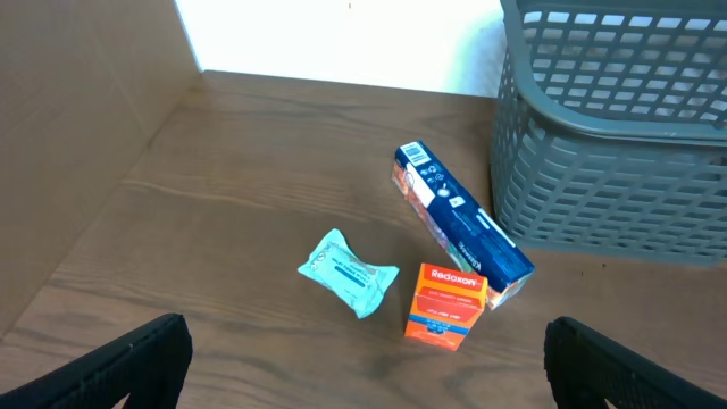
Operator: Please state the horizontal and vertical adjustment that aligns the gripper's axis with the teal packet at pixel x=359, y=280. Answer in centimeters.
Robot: Left 0.9 cm, down 23.2 cm
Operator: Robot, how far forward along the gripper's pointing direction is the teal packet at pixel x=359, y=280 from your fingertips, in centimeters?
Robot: Roughly 32.3 cm
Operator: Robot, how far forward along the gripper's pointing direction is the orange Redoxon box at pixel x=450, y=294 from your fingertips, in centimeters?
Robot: Roughly 21.7 cm
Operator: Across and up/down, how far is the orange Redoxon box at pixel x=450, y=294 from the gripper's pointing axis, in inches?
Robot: Right 3.3 in, down 6.6 in
